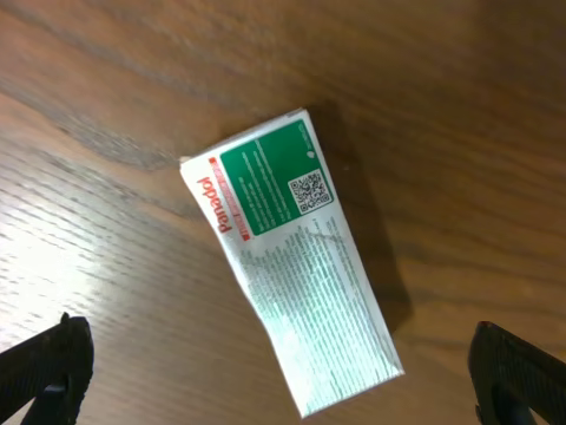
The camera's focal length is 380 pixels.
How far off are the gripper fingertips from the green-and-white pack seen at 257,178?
about 6.8cm

